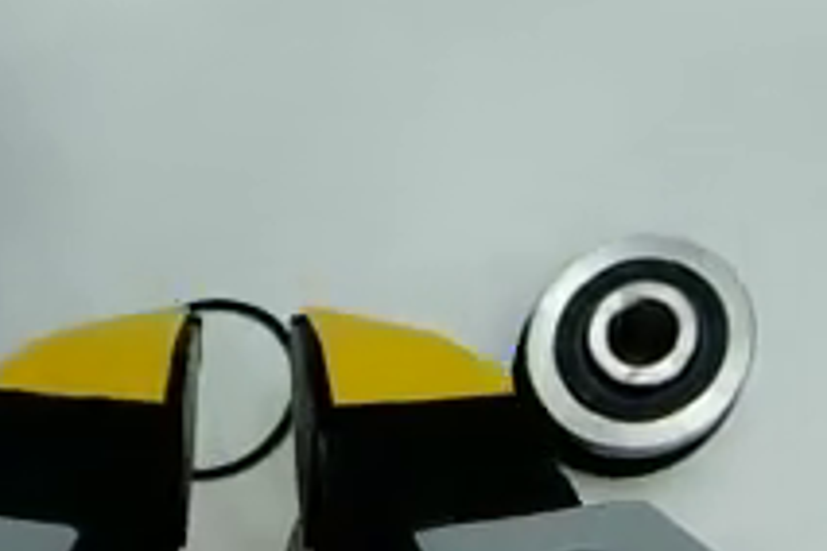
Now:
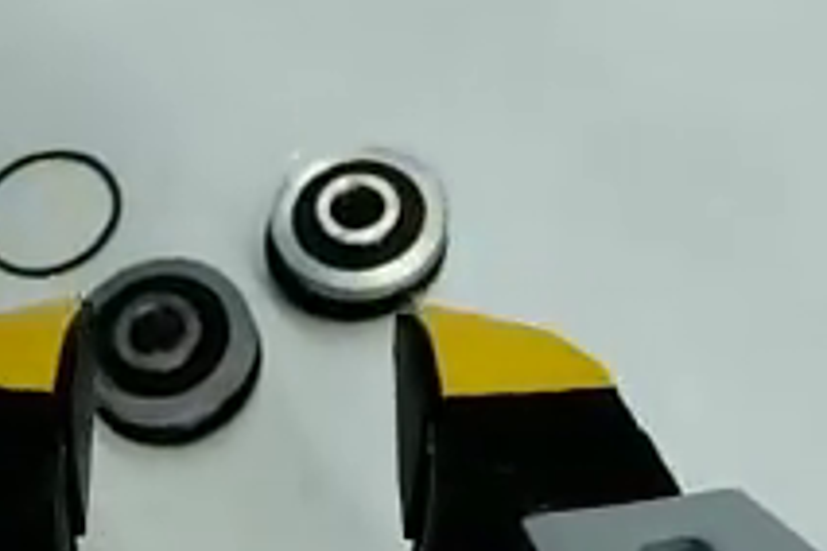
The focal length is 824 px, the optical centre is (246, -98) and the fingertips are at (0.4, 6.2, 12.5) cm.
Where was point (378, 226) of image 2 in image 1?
[671, 358]
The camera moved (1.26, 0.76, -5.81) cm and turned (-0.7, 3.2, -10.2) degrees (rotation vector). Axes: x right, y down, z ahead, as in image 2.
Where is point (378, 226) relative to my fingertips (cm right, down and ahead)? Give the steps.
Match in image 1: (671, 358)
Lens distortion: too large to triangulate
Depth by eye ≈ 17.6 cm
Right of the camera ≈ 3.0 cm
Down from the camera ≈ 7.4 cm
From the fingertips = (right, down, depth) - fingertips = (3.0, 7.4, 17.6) - (0.4, 6.2, 12.5) = (2.6, 1.2, 5.1) cm
Between the fingers? no
